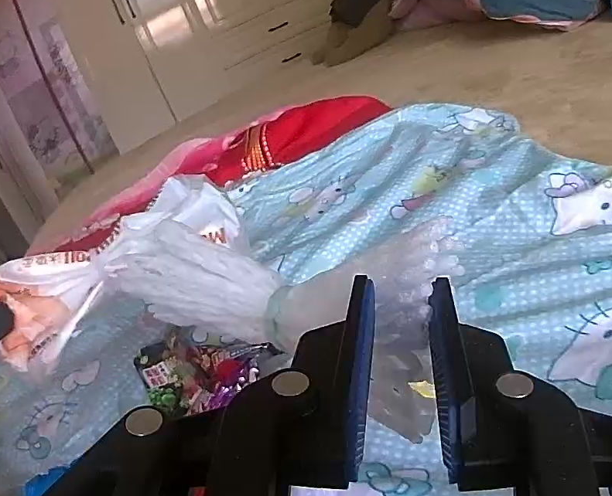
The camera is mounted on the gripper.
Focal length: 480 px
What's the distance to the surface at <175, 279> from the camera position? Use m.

0.187 metres.

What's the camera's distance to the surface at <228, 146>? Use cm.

91.2 centimetres.

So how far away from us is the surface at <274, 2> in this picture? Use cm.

257.9 centimetres.

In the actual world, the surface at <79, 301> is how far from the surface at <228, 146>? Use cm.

72.0 centimetres.

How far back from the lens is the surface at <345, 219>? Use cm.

47.6 centimetres.

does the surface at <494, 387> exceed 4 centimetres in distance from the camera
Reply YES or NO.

YES.

